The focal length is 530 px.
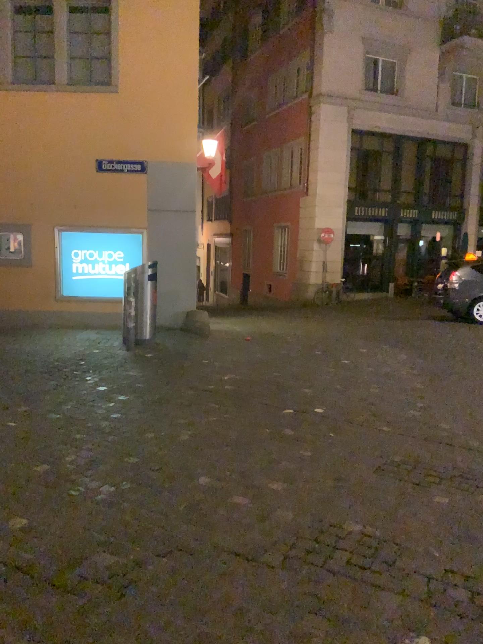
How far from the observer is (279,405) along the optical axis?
4969 mm

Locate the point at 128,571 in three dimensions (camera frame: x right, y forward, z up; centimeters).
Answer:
(-52, 246, -118)

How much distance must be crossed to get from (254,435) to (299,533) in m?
1.46

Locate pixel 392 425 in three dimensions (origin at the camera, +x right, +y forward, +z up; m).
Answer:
(1.26, 4.42, -0.91)

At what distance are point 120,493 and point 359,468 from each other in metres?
1.57

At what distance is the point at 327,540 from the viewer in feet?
8.88

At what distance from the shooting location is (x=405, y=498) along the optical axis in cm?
316

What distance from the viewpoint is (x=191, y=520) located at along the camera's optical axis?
290 centimetres

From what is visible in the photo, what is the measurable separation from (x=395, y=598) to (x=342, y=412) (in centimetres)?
251

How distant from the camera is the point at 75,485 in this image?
3293 millimetres

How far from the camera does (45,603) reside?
7.33ft

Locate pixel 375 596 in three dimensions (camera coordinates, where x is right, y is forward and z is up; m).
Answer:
(0.57, 2.29, -1.20)

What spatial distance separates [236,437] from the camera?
13.6 ft

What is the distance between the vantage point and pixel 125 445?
3.96 m

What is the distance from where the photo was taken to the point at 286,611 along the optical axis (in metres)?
2.20

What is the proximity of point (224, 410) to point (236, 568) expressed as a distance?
2384 mm
